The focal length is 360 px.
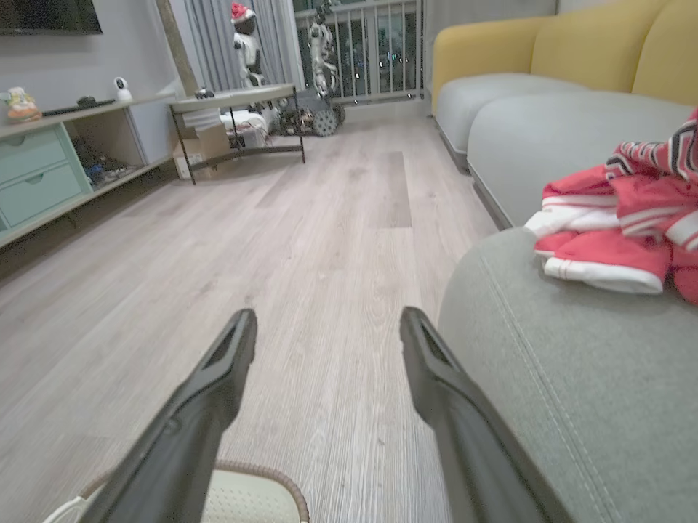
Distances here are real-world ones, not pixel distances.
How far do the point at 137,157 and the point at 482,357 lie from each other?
2308mm

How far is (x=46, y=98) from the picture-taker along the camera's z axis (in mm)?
1799

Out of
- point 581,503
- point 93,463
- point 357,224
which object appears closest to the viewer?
point 581,503

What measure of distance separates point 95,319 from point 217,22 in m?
3.148

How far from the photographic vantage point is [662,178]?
1.040ft

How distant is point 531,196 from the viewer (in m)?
0.912

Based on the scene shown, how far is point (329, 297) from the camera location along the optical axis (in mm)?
1044

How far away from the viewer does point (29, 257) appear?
1.551 meters

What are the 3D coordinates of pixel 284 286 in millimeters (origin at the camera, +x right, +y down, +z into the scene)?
(-200, 80, 1115)

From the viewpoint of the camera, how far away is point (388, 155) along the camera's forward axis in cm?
237.2

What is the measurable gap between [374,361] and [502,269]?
0.438 metres

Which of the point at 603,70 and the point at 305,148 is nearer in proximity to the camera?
the point at 603,70

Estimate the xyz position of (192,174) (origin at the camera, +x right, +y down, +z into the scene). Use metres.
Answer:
(-0.991, -0.548, 2.238)

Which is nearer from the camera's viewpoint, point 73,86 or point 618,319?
point 618,319

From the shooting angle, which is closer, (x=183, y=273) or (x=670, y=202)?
(x=670, y=202)

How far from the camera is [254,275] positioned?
119.0cm

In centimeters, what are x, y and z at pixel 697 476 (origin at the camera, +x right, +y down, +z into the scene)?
(20.2, 12.4, 21.4)

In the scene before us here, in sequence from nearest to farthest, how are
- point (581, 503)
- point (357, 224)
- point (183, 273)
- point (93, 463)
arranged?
1. point (581, 503)
2. point (93, 463)
3. point (183, 273)
4. point (357, 224)

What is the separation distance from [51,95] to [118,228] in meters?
0.880

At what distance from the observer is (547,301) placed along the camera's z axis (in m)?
0.368

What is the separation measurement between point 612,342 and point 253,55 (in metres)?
3.487

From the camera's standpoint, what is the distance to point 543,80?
1901 millimetres

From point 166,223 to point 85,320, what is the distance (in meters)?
0.774
